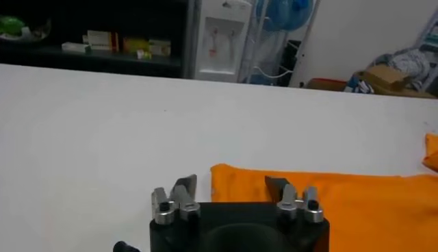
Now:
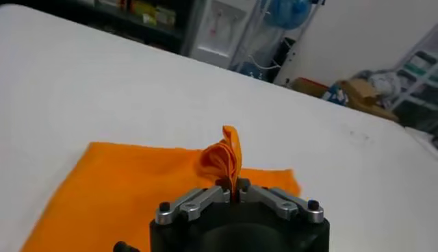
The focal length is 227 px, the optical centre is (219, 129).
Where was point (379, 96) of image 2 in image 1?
[407, 78]
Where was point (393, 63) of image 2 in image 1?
[412, 40]
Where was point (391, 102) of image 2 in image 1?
[422, 82]
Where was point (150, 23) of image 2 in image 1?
[145, 58]
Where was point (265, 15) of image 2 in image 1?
[264, 21]
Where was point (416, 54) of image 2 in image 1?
[435, 24]
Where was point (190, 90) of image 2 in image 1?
[209, 124]
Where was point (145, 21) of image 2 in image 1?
[140, 57]
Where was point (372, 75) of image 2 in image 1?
[392, 58]
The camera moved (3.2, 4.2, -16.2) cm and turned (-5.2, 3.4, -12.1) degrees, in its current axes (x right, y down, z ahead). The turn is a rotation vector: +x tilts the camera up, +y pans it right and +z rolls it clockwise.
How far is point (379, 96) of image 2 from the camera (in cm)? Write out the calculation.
Match in image 1: (407, 78)
Lens distortion: small
Corrected for the turn = (407, 78) rotated by (5.2, -3.4, 12.1) degrees = (396, 97)
Parallax in x = 396 - 379 = 17 px
Pixels from centre = 396 - 219 = 177 px
Depth = (focal length * move right - pixels from centre * move ahead) / parallax = (227 * 3.2 - 177 * (-16.2)) / 17 = (726.4 - (-2867.4)) / 17 = 3593.8 / 17 = 211.4 cm
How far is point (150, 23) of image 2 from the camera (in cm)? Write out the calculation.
Match in image 1: (145, 58)
Lens distortion: small
Corrected for the turn = (145, 58) rotated by (5.2, -3.4, 12.1) degrees = (147, 17)
Parallax in y = 17 - 23 = -6 px, too small to triangulate
Depth ~ 148.9 cm
